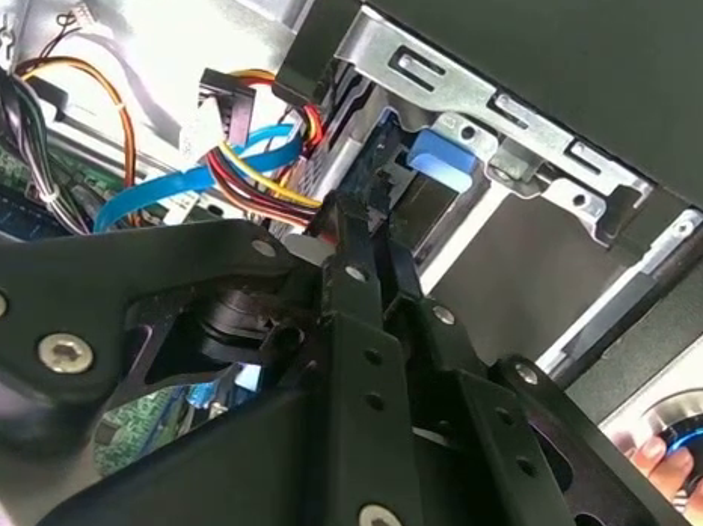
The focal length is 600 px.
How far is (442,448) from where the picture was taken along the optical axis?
9.1cm

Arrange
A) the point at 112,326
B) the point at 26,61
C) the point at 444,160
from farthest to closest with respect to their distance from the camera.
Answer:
the point at 26,61 > the point at 444,160 > the point at 112,326

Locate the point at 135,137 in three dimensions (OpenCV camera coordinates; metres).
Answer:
(-0.113, -0.066, 0.308)

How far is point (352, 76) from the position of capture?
218mm

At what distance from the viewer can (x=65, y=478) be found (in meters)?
0.066

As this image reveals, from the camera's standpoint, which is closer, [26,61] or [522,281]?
[522,281]

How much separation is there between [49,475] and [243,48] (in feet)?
0.848

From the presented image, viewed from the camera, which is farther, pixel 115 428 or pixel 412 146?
pixel 115 428

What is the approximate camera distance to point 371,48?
0.128 m

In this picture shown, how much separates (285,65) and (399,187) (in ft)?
0.160

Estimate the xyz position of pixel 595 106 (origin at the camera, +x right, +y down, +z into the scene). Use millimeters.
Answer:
(52, -33, 130)

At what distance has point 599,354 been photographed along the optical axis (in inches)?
6.59

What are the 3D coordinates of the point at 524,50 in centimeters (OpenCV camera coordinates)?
(3.5, -4.3, 12.4)

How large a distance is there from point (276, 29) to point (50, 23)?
0.349ft

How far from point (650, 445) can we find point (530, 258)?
248 mm

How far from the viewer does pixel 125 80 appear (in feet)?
0.962

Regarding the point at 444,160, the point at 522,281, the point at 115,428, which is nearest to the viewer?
the point at 444,160

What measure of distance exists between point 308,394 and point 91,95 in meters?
0.262

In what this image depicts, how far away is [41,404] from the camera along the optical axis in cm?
6.2

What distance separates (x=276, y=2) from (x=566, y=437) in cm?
10.1

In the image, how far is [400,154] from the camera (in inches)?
6.22

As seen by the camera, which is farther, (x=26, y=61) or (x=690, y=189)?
(x=26, y=61)

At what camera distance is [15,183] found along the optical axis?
1.001 feet
